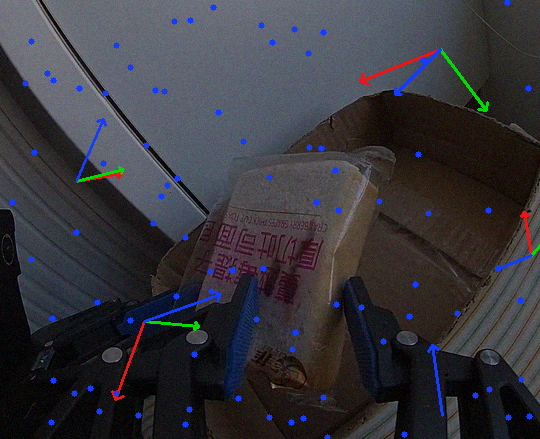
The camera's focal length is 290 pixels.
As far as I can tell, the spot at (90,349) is 12.8 cm from the camera.
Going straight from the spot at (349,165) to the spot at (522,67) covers 56.6 cm.
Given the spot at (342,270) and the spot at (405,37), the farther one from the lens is the spot at (405,37).
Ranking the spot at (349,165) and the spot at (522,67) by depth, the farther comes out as the spot at (522,67).
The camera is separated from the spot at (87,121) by 16.8 cm.
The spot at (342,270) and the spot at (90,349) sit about 14.5 cm from each other.
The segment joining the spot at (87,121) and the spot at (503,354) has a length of 31.5 cm.
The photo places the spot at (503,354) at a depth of 11.4 cm.
